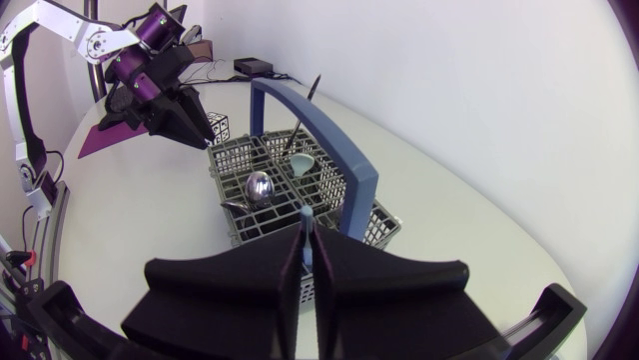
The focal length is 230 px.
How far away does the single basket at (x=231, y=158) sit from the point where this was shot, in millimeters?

276 mm.

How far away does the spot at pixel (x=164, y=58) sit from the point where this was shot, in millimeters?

222 mm.

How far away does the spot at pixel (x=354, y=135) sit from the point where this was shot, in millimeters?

597 mm.

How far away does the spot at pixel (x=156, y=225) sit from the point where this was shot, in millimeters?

307 mm.

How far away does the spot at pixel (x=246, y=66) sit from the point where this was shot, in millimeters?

974 mm.

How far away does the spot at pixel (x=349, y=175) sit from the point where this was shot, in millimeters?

128 mm.

